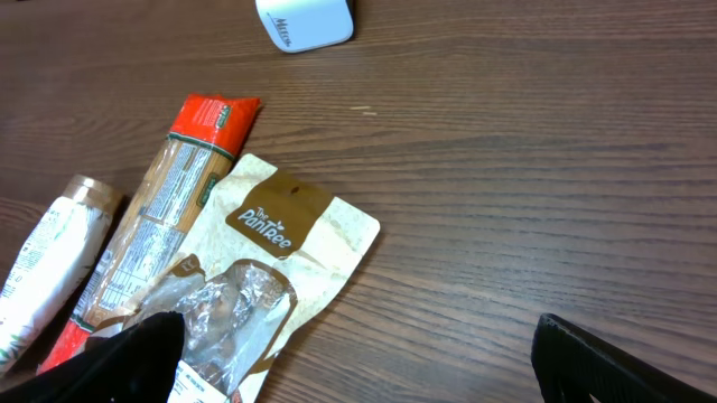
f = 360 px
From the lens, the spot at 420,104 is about 31.9cm away.
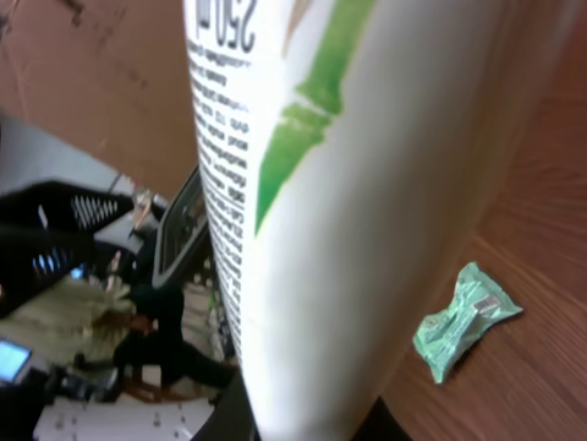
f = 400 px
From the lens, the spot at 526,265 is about 45.1cm away.
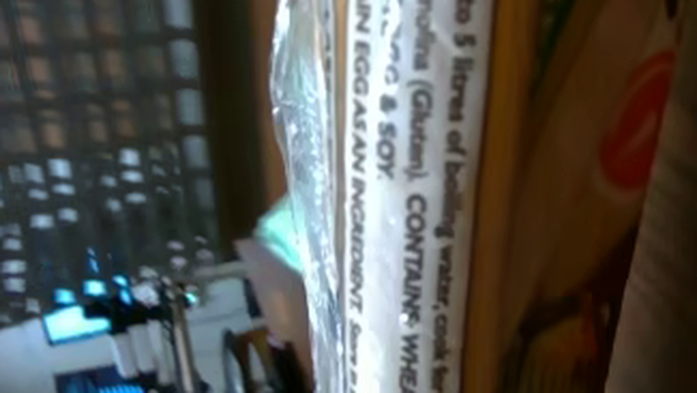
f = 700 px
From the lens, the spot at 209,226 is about 58.2cm away.
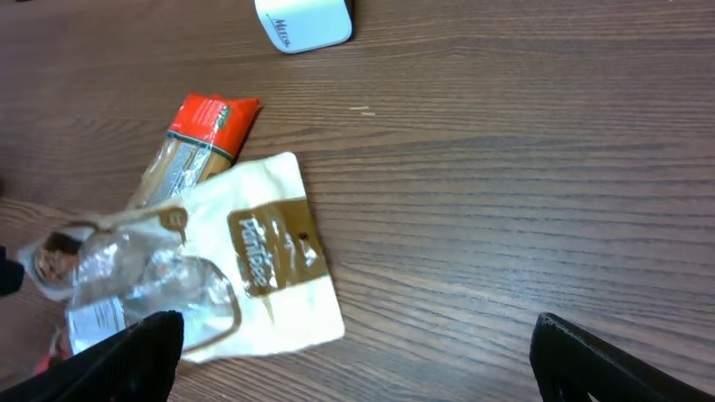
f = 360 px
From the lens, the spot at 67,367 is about 6.4cm away.
